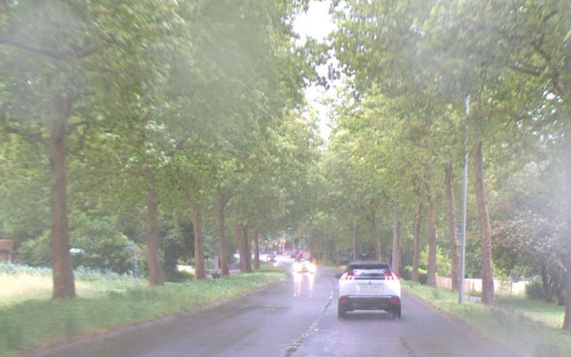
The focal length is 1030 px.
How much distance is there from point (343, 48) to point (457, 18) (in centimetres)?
636

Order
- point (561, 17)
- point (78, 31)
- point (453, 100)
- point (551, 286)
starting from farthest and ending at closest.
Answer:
1. point (551, 286)
2. point (453, 100)
3. point (78, 31)
4. point (561, 17)

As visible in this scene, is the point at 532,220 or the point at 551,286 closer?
the point at 532,220

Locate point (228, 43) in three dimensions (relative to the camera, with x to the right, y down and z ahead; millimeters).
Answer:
(-1506, -3471, 28831)

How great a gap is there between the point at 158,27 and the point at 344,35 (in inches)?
368

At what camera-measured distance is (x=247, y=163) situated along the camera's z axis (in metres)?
50.0

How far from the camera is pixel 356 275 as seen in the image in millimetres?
27866

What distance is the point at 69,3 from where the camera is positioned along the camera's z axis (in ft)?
64.5

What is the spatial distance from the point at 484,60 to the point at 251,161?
67.2 feet

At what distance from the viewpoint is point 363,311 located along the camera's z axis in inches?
1085

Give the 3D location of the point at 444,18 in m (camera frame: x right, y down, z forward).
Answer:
(2.89, -2.79, 18.92)

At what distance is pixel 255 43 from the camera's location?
29.8 meters

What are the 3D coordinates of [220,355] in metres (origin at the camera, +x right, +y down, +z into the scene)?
(-1.08, 2.78, 17.18)

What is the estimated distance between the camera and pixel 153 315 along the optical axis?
84.6ft

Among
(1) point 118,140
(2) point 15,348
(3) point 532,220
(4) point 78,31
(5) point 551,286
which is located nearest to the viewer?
(2) point 15,348

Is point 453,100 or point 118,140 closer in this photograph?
point 453,100

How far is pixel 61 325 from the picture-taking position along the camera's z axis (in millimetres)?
18716

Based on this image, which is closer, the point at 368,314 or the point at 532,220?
the point at 368,314

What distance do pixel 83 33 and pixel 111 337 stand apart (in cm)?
569

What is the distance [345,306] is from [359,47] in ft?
21.3

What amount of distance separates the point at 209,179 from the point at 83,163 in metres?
17.3

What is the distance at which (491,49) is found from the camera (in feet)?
78.9

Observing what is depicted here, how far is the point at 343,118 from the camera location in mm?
51206
